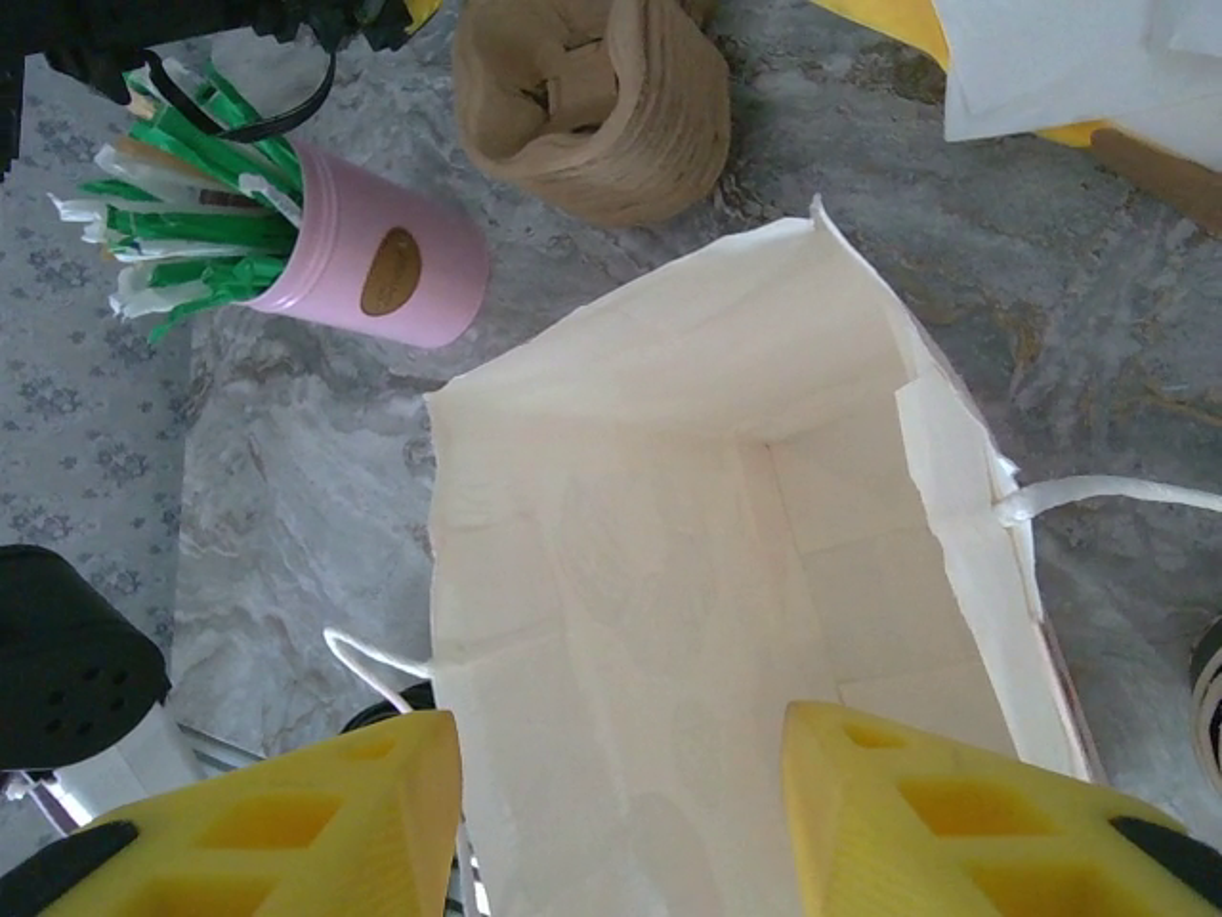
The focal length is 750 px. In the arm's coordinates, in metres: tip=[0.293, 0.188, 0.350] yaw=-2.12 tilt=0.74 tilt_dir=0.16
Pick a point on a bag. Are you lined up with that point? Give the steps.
Bag: pixel (631, 554)
Going straight down, the gripper lands at: (955, 578)
Gap right in the image ~ -0.090 m
Gap up in the image ~ 0.017 m
Image right, in the arm's axes = (cos(yaw), sin(yaw)) = (cos(-2.12), sin(-2.12)) = (-0.522, -0.853)
Image up, in the arm's axes = (-sin(yaw), cos(yaw)) = (0.853, -0.522)
Move = gap right * image right + gap up * image up = -0.090 * (-0.522, -0.853) + 0.017 * (0.853, -0.522) = (0.061, 0.068) m
New position = tip + move = (0.293, 0.188) + (0.061, 0.068) = (0.354, 0.256) m
Distance to move = sqrt(0.061**2 + 0.068**2) = 0.091 m
Lined up (within 0.02 m)? 0.091 >= 0.02, so no
